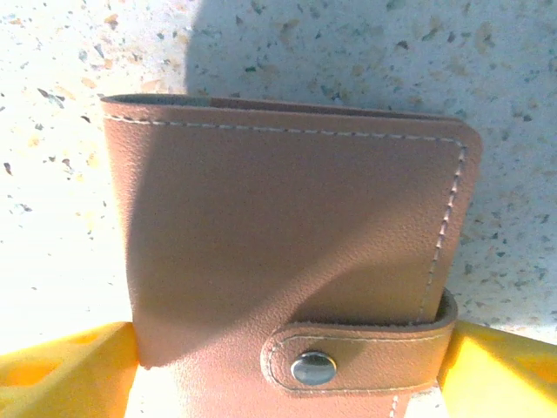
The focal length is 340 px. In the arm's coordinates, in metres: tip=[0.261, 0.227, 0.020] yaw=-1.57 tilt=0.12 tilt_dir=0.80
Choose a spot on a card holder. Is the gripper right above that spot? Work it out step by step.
Card holder: pixel (287, 226)
Going straight down, the gripper lands at: (284, 339)
Gap right in the picture ~ 0.002 m
Gap up in the picture ~ 0.039 m
Picture right, in the arm's axes = (cos(yaw), sin(yaw)) = (cos(-1.57), sin(-1.57)) = (0.001, -1.000)
Picture up, in the arm's axes = (-sin(yaw), cos(yaw)) = (1.000, 0.001)
Move = gap right * picture right + gap up * picture up = 0.002 * (0.001, -1.000) + 0.039 * (1.000, 0.001) = (0.039, -0.002) m
Target = tip + move = (0.261, 0.227) + (0.039, -0.002) = (0.300, 0.225) m
Distance to move = sqrt(0.039**2 + (-0.002)**2) = 0.039 m
Lined up (within 0.02 m)? 0.039 >= 0.02, so no
